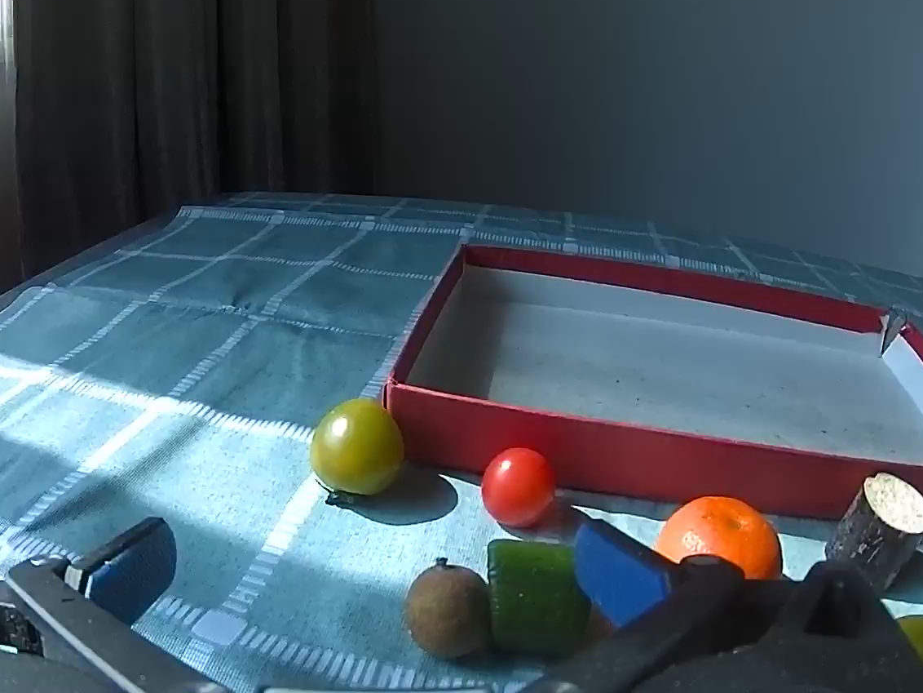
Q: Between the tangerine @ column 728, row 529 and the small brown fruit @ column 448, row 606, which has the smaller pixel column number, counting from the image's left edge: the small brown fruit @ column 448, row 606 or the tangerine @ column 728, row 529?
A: the small brown fruit
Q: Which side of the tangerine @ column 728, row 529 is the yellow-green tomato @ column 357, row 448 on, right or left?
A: left
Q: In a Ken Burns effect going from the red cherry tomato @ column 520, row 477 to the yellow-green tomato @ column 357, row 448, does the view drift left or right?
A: left
